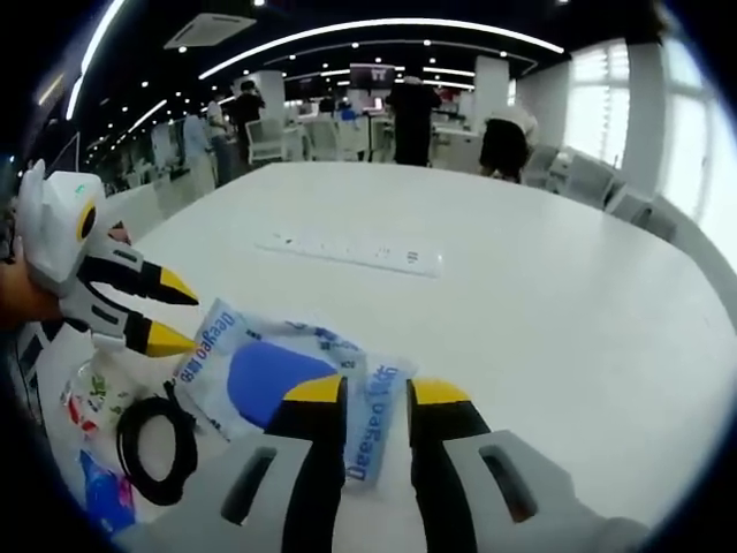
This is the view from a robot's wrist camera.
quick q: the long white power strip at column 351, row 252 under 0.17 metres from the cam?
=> no
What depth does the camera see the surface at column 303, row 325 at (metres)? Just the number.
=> 0.23
